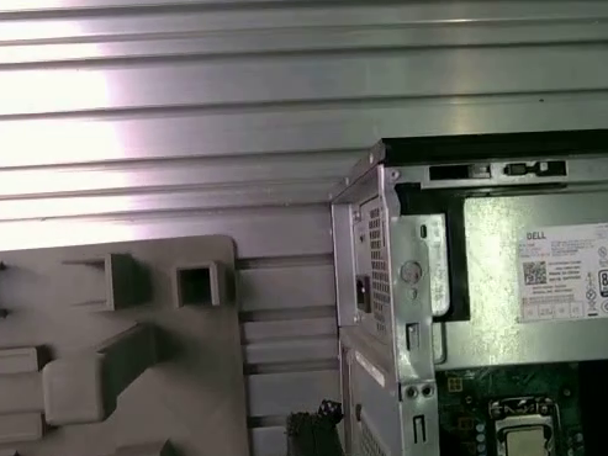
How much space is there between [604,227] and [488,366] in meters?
0.082

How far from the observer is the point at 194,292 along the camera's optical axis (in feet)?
1.132

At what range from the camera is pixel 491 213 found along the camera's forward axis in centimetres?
22.1

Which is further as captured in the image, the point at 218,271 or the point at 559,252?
the point at 218,271

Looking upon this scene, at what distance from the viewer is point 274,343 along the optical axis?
14.37 inches

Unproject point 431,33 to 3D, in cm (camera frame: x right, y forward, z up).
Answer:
(9.9, 38.9, 15.1)

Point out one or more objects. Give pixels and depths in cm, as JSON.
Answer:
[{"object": "grey fixture", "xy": [85, 411], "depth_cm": 21.2}]

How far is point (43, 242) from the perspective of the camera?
1.162ft

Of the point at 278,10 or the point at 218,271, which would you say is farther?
the point at 278,10

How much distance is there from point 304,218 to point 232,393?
0.460 ft

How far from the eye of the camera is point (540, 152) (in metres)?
0.213

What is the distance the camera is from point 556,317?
22.2cm

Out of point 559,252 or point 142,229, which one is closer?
point 559,252

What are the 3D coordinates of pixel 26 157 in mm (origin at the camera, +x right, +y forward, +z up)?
(-209, 358, 53)

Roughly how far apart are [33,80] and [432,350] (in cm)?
34.4

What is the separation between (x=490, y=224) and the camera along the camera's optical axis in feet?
0.724

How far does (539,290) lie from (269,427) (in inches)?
8.91

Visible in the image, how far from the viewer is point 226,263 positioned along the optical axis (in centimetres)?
36.0
